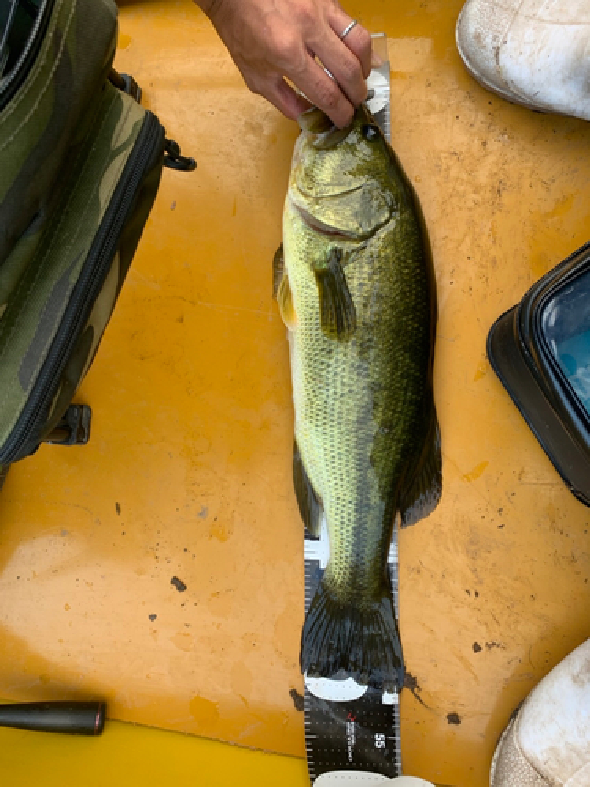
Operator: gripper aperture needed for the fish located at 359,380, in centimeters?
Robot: ~10.8 centimeters.
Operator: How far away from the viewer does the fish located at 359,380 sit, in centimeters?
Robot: ~55.1 centimeters.
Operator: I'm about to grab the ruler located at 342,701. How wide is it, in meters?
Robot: ~0.072 meters.
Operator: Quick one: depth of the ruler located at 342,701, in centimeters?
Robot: ~61.9 centimeters.
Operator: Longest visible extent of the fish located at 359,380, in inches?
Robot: ~17.5 inches.
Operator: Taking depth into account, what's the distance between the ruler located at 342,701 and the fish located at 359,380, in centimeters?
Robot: ~28.7 centimeters.
